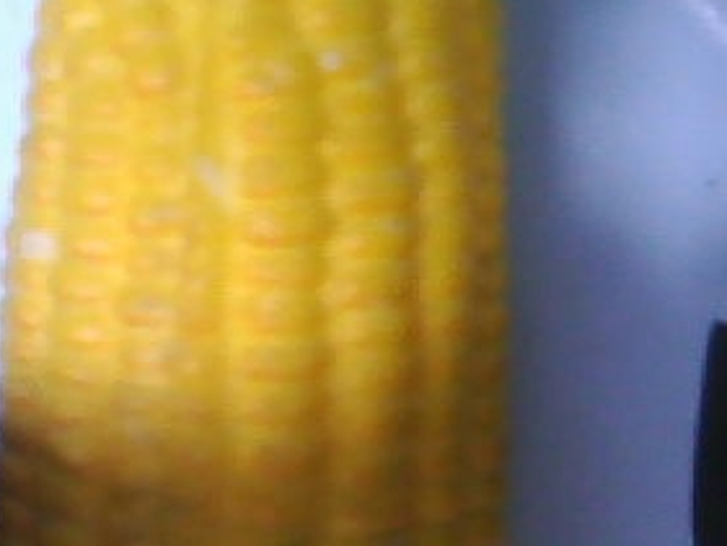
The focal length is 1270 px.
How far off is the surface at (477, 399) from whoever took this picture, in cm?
11.1 cm
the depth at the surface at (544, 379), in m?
0.148 m
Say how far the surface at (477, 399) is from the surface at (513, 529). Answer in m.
0.044 m
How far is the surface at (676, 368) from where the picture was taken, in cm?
14.6 cm
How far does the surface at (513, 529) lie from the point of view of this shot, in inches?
5.9 in
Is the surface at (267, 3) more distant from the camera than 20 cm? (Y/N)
N
